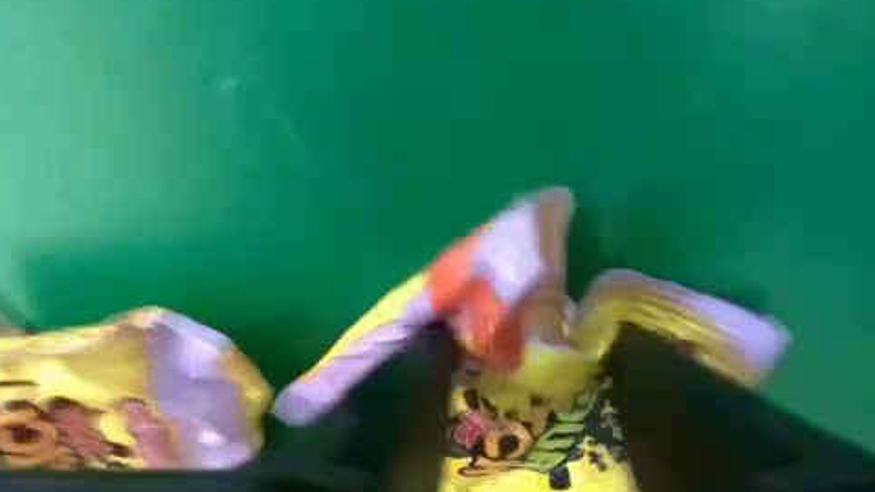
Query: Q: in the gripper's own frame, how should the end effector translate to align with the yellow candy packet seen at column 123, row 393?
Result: Left 7.7 cm, then down 0.7 cm.
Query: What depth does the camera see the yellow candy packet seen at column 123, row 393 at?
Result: About 10.8 cm.
